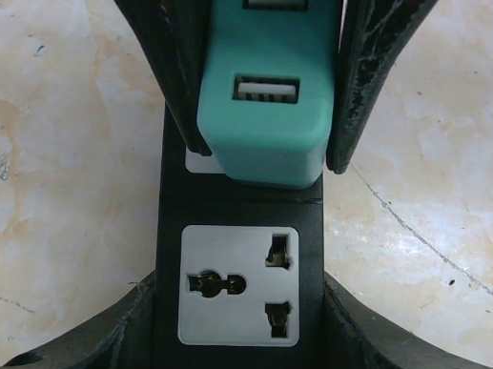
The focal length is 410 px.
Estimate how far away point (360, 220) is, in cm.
15.8
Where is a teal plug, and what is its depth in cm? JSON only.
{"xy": [265, 107], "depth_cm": 7.5}
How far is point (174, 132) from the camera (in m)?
0.12
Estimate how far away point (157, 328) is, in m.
0.12
